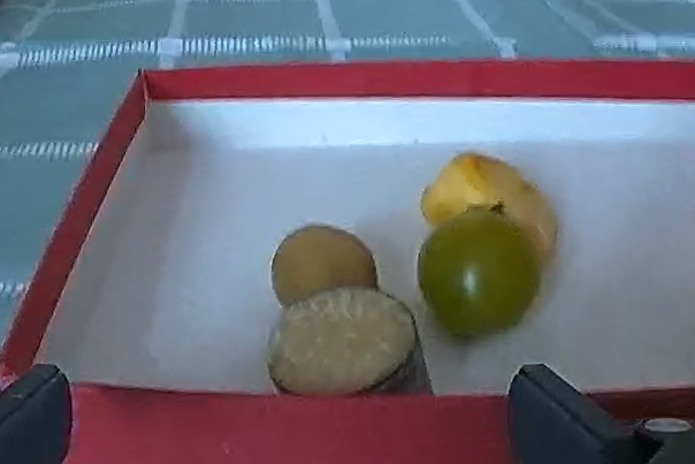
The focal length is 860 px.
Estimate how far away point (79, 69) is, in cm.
44.3
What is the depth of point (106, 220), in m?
0.280
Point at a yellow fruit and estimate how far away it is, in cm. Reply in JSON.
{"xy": [491, 190], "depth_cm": 25.9}
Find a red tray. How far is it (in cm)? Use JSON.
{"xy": [256, 438], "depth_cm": 18.3}
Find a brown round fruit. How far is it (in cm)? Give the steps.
Position in the image: (325, 259)
Edge pixels: (272, 271), (370, 249)
Span in pixels = sqrt((370 - 272)^2 + (271 - 249)^2) = 100 px
Real span: about 2.8 cm
Depth = focal length * real span / span in pixels = 860 * 2.8 / 100 = 24.1 cm
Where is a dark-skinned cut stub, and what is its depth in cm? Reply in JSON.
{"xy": [344, 345], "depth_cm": 19.1}
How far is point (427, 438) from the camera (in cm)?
18.1
